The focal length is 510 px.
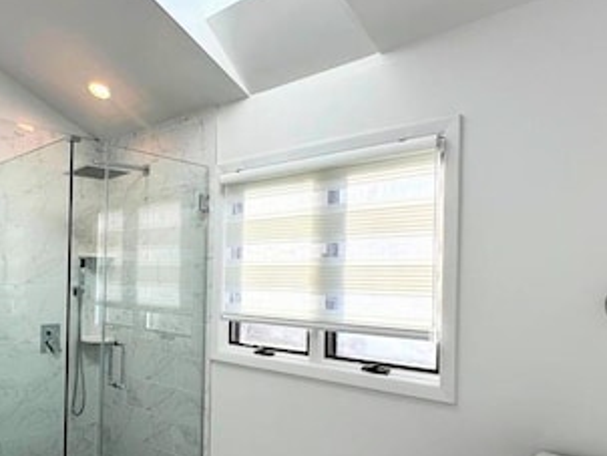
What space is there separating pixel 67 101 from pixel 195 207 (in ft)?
3.79

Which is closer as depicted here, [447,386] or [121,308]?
[447,386]

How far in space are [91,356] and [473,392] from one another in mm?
1863

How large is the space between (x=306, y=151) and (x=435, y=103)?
1.86 feet

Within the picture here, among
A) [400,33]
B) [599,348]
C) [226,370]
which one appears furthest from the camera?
[226,370]

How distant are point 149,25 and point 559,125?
168 centimetres

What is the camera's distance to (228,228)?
2709mm

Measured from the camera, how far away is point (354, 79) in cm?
235

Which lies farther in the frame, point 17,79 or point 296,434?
point 17,79

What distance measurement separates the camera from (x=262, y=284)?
255 centimetres

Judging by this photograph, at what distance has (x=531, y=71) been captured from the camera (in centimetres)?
196

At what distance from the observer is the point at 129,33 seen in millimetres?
2428

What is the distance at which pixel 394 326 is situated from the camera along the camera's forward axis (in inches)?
84.0

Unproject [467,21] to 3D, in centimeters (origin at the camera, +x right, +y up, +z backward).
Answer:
(54, 72, -209)

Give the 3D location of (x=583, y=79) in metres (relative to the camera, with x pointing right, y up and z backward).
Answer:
(0.82, 0.44, -1.88)

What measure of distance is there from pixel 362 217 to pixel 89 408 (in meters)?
1.73

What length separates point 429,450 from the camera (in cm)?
200

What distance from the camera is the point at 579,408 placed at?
1777mm

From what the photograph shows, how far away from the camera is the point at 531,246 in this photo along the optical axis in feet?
6.27

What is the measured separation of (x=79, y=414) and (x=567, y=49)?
8.49ft

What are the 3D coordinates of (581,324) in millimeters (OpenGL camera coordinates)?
(824, -316, -1804)

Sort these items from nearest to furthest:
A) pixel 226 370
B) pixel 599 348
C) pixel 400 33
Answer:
pixel 599 348, pixel 400 33, pixel 226 370
